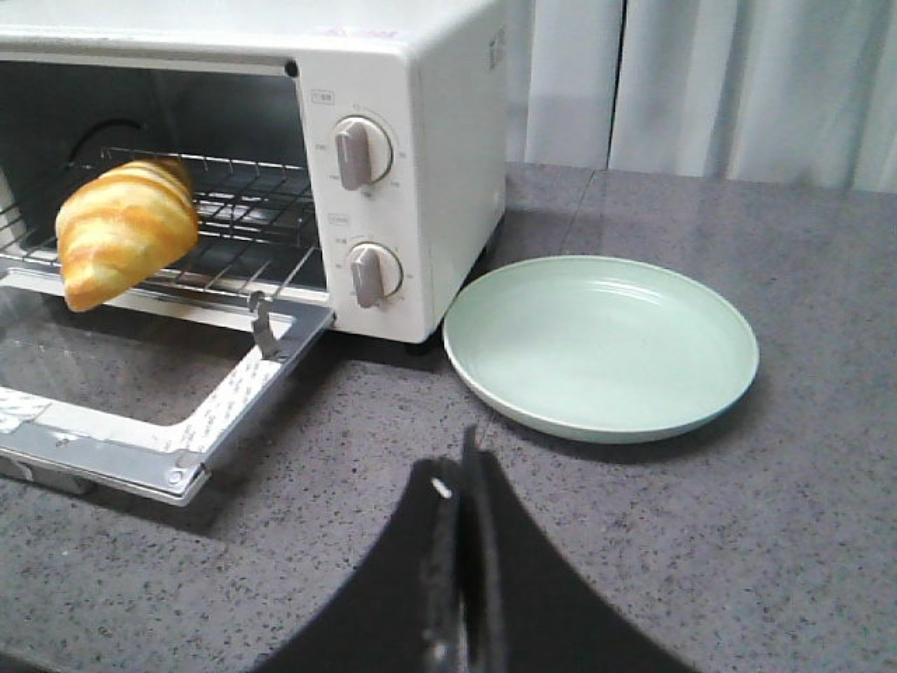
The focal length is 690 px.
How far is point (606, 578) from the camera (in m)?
0.321
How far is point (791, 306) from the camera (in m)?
0.511
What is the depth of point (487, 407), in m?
0.425
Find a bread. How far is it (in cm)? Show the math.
Location: (129, 223)
Endpoints: (60, 264), (191, 186)
Size in pixels = √((191 - 60)² + (264 - 186)²) = 152 px
Actual size ≈ 9.8 cm
Distance = focal length × actual size / size in pixels = 690 × 9.8 / 152 = 44.5 cm
